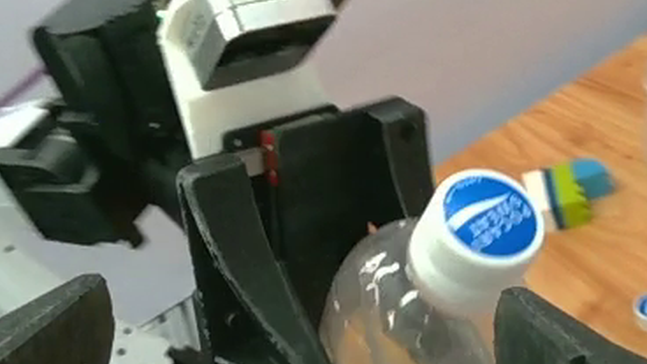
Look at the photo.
How far off is the white cap near (479, 225) from whoever took this picture?
(1) 11.0 cm
(2) 6.2 cm
(3) 19.3 cm
Answer:
3
What would you say the width of the white cap near (479, 225) is?
(1) 6.4 cm
(2) 3.0 cm
Answer:
2
Q: distance between the white cap near (479, 225) and the bottle near (428, 269)?
(1) 1.9 cm
(2) 4.1 cm
Answer:
1
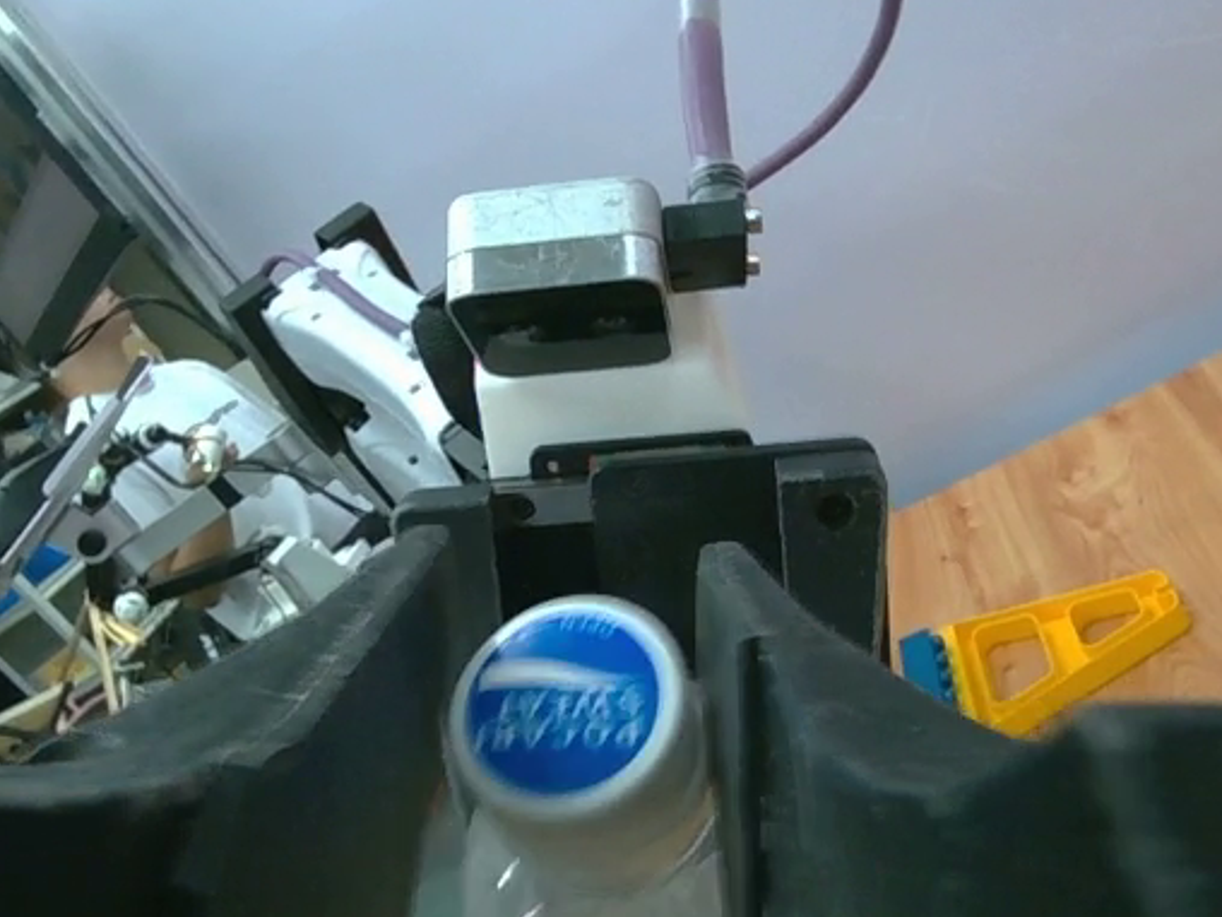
How far off is the white cap near (571, 713) from whoever took this picture?
(1) 12.1 cm
(2) 8.0 cm
Answer:
1
